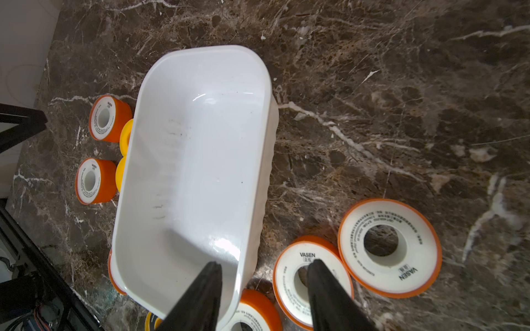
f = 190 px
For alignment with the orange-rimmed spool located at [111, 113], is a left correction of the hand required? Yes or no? yes
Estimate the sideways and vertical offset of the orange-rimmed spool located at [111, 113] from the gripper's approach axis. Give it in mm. left by 251 mm, then up by 23 mm
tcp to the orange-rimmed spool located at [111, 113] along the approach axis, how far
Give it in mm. ~240 mm
